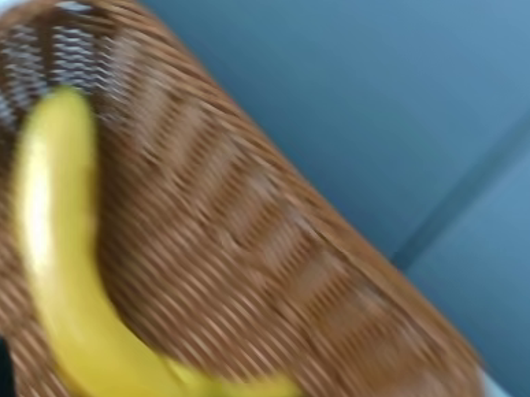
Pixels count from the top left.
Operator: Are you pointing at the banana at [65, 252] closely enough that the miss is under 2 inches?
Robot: No
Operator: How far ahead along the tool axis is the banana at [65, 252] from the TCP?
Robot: 8.6 inches
